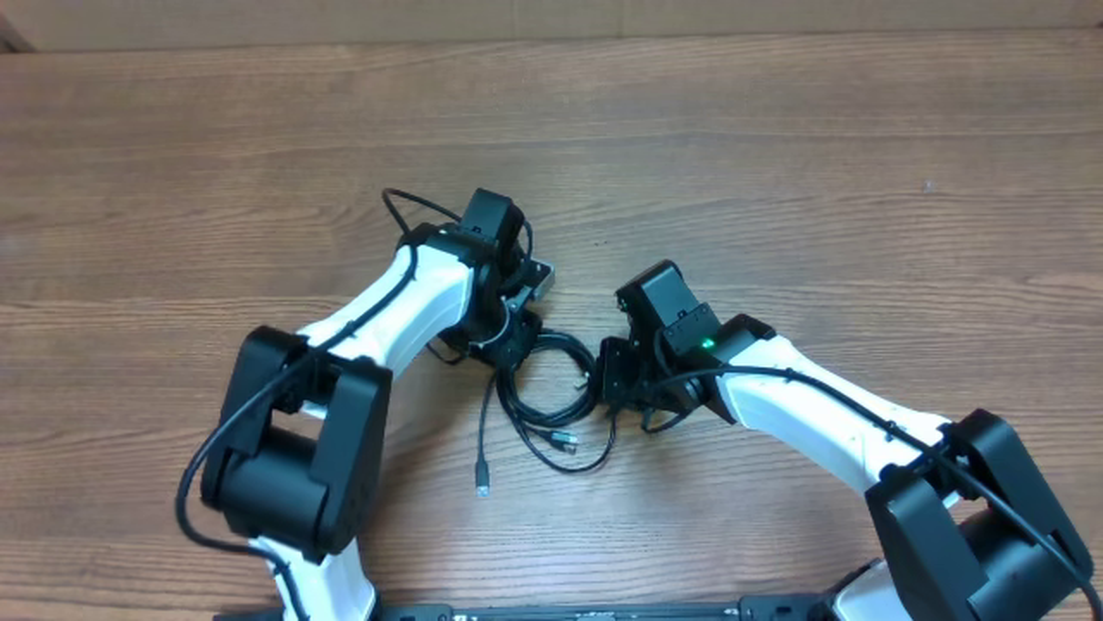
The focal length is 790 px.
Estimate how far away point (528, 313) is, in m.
0.827
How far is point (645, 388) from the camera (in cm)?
76.5
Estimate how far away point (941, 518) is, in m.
0.438
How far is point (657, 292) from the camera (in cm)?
68.8
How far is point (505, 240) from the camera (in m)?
0.760
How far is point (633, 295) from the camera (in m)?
0.710
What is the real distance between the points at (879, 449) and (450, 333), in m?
0.478
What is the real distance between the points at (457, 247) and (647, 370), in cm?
22.6
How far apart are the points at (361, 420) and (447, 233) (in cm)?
24.5
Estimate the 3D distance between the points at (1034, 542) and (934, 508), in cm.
6.7
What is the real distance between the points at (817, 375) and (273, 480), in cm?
37.3
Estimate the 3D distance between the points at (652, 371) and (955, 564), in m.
0.351
